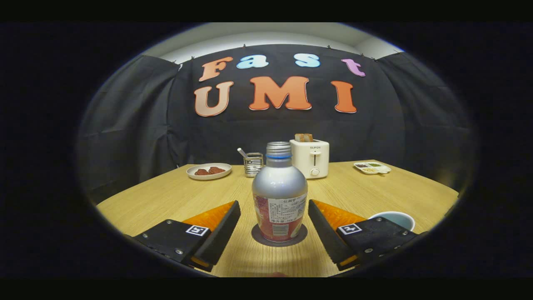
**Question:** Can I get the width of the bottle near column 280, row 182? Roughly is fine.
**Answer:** about 7 cm

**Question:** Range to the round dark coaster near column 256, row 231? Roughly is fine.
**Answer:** about 22 cm

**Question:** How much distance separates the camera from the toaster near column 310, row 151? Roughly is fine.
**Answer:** about 47 cm

